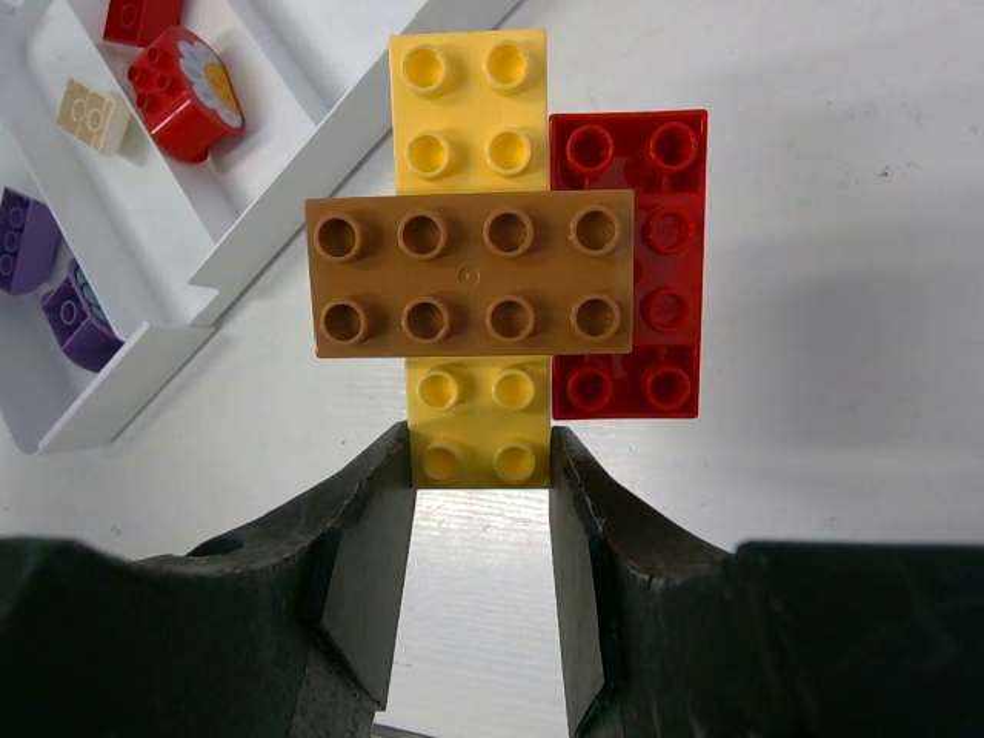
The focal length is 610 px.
Input: Is the red lego @ (189, 108) more than 10 centimeters in width? (Y/N)
Output: N
Input: Does the tan lego @ (494, 272) have a width above 1.2 centimeters? (Y/N)
Output: Y
Input: To get to the yellow brick @ (480, 411) in this view, which way must the red lego @ (189, 108) slide, left or right?
Output: right
Input: i need to know: does the tan lego @ (494, 272) go farther from the camera or closer to the camera when it's moved to the red lego @ (189, 108)?
Output: farther
Input: Tell me: is the yellow brick @ (480, 411) closer to or farther from the camera than the red lego @ (189, 108)?
Output: closer
